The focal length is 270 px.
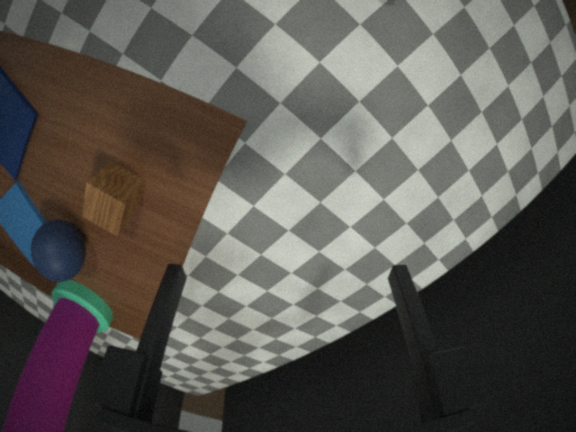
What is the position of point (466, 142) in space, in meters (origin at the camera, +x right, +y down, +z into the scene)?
(0.133, -0.054, 0.164)

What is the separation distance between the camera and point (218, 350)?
327 millimetres

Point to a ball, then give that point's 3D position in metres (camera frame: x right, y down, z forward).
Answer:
(58, 250), at (-0.188, 0.028, 0.162)

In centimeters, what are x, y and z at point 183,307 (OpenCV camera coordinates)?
(-11.5, 10.0, 26.8)

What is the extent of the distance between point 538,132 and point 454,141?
0.10 meters

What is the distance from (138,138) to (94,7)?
3.93 inches

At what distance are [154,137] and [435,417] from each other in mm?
209

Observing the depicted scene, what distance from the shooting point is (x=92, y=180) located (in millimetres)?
144

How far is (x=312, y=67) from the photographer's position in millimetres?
139

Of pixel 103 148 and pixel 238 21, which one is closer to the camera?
pixel 238 21

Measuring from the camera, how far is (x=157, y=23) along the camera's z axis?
0.12 meters

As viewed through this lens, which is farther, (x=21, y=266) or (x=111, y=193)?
(x=21, y=266)

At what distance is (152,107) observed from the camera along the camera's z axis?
0.15 metres

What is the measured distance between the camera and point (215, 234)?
0.21 meters

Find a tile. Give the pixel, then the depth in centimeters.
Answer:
[14, 124], 13.2 centimeters

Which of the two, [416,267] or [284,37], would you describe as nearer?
[284,37]

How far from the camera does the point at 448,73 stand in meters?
0.14

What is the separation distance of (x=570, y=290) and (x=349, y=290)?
25.3 cm

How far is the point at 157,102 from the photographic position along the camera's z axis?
0.477 ft
